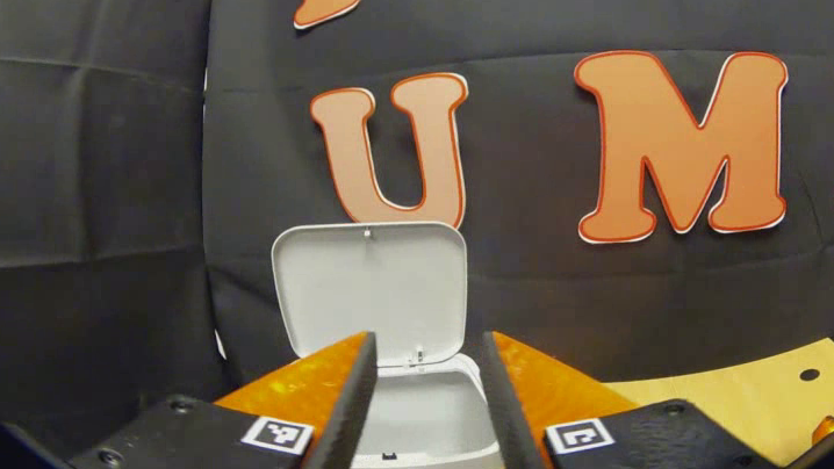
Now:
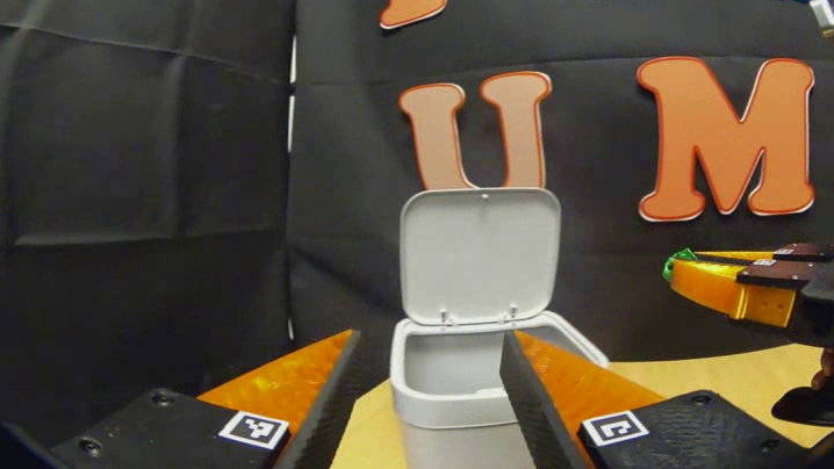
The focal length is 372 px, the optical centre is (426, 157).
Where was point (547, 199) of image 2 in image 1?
[447, 233]
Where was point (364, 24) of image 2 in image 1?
[279, 26]
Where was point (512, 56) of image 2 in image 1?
[432, 55]
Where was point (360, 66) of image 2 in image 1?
[273, 71]
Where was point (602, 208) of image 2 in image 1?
[535, 229]
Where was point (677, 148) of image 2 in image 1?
[623, 158]
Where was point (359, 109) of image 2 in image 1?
[271, 118]
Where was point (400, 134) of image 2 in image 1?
[312, 145]
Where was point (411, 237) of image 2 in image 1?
[288, 276]
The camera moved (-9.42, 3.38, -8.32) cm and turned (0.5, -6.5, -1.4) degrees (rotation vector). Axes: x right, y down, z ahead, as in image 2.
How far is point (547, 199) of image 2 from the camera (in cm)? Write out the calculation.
Match in image 1: (447, 233)
Lens distortion: too large to triangulate
Depth by eye ~ 47.2 cm
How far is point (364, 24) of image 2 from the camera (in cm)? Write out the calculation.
Match in image 1: (279, 26)
Lens distortion: too large to triangulate
Depth by eye ~ 93.7 cm
